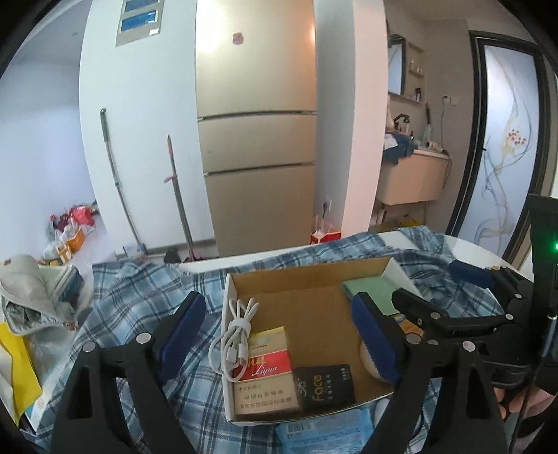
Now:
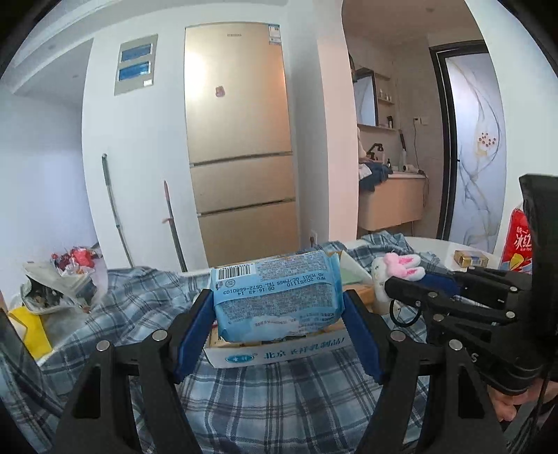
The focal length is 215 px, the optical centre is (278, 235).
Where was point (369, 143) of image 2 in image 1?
[395, 112]
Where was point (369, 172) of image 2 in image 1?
[394, 144]
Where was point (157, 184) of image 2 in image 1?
[160, 139]
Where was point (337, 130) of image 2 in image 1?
[367, 94]
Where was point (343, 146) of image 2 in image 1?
[371, 112]
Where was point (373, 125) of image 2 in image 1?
[399, 93]
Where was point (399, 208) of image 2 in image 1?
[419, 186]
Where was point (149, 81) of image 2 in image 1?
[155, 30]
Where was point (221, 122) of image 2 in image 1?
[237, 72]
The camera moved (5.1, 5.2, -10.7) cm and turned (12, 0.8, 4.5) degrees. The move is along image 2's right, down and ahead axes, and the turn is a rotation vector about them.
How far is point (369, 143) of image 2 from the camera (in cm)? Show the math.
Match in image 1: (395, 112)
Lens distortion: too large to triangulate
Depth ≈ 170.5 cm
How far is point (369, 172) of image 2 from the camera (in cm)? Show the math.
Match in image 1: (394, 144)
Lens distortion: too large to triangulate
Depth ≈ 130.7 cm
